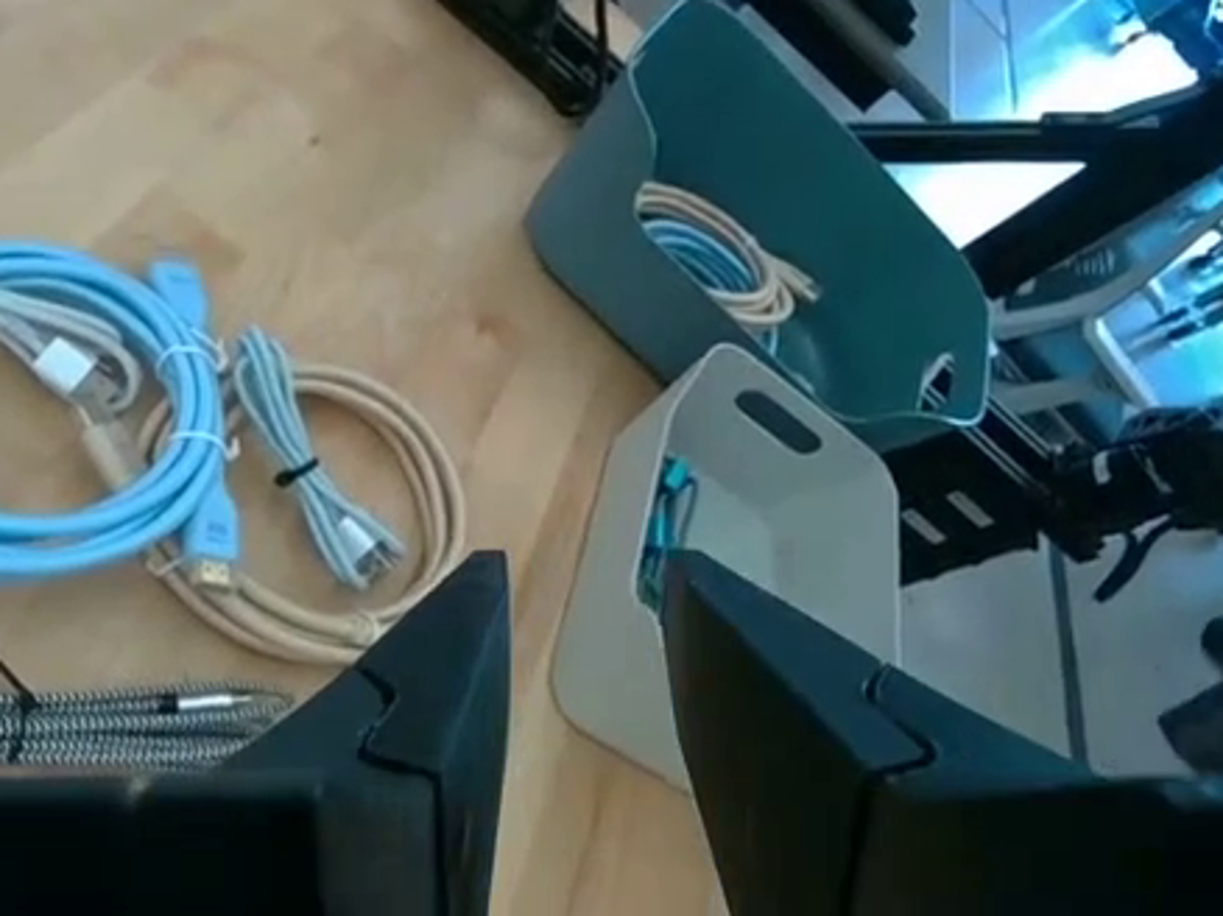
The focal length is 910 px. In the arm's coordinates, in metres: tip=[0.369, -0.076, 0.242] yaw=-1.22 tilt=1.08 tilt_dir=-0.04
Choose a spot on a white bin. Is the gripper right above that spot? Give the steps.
White bin: pixel (799, 523)
Where the gripper would land: (74, 857)
Gap right in the picture ≈ 0.338 m
Gap up in the picture ≈ 0.199 m
Picture right, in the arm's axes = (cos(yaw), sin(yaw)) = (cos(-1.22), sin(-1.22)) = (0.344, -0.939)
Picture up, in the arm's axes = (-sin(yaw), cos(yaw)) = (0.939, 0.344)
Move = gap right × picture right + gap up × picture up = 0.338 × (0.344, -0.939) + 0.199 × (0.939, 0.344) = (0.303, -0.249) m
New position = tip + move = (0.369, -0.076) + (0.303, -0.249) = (0.672, -0.325) m
Distance to move = √(0.303² + (-0.249)²) = 0.392 m
Lined up (within 0.02 m)? 0.392 ≥ 0.02, so no
